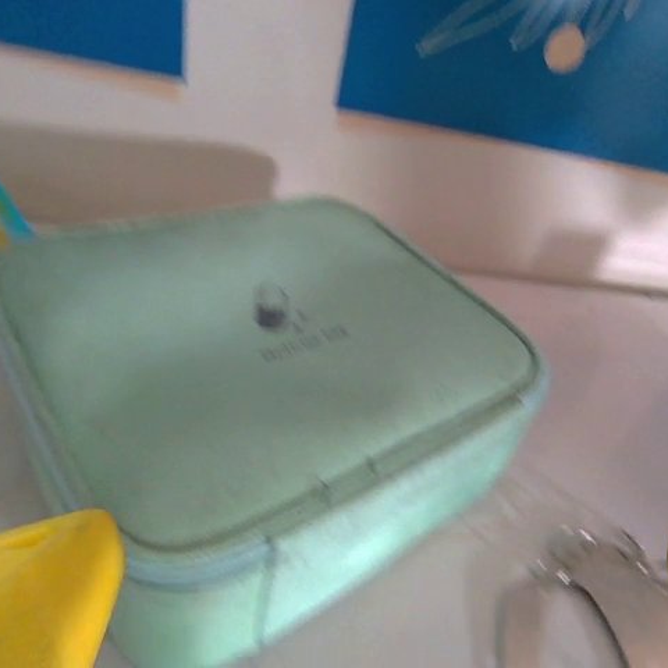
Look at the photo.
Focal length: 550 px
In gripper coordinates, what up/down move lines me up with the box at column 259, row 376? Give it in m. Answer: down by 0.059m
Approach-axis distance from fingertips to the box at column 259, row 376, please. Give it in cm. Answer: 15.5cm
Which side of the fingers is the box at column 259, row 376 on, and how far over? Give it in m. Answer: left by 0.062m
